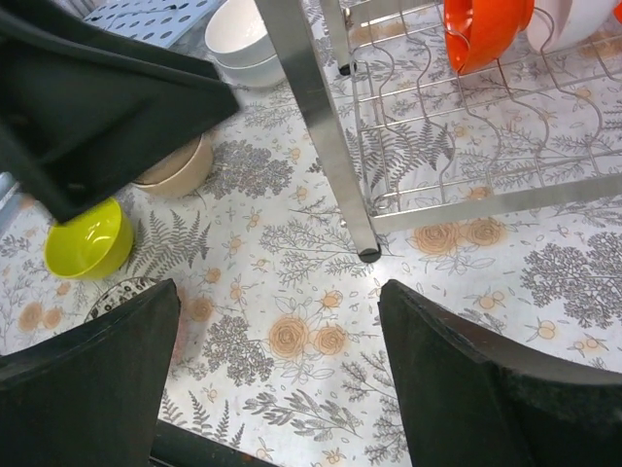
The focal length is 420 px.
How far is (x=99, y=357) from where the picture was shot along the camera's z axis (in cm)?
8.3

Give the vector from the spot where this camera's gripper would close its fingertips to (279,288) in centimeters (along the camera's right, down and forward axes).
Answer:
(-2.1, 3.6, 28.0)

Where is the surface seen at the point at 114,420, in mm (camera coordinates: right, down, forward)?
(-44, 42, 90)

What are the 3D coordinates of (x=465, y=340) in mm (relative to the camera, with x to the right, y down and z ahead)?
(33, 23, 92)

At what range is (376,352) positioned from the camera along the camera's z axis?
37.2 centimetres

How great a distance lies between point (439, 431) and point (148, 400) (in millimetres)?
76

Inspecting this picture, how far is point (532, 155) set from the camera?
41.7 centimetres

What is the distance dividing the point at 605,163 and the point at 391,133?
0.656ft

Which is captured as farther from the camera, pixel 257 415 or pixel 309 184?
pixel 309 184

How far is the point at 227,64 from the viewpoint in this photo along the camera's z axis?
51.3 cm

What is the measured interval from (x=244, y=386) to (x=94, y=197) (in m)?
0.286

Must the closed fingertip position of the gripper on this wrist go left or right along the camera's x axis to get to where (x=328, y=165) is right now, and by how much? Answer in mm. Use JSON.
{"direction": "right", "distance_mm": 24}

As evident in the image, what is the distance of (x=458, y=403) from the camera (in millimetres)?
86

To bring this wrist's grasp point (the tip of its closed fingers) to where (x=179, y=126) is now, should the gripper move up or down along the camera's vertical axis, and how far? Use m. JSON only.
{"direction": "up", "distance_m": 0.062}

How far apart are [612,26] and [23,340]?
0.759m

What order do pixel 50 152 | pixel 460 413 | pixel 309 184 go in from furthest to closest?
1. pixel 309 184
2. pixel 50 152
3. pixel 460 413

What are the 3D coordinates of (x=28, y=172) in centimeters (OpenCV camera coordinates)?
(-9.7, -2.1, 13.7)

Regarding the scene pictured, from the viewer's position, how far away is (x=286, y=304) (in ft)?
1.374

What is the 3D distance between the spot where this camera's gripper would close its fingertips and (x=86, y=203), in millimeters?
80

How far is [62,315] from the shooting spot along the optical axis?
0.498m

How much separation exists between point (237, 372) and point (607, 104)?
0.436m

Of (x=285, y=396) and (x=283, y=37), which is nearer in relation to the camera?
(x=283, y=37)

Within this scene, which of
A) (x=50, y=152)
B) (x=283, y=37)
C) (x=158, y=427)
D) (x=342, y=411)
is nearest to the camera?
(x=50, y=152)

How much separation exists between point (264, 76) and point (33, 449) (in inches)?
20.36

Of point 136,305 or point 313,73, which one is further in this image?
point 313,73

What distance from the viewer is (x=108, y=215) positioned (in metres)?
0.516

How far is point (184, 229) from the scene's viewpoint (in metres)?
0.504
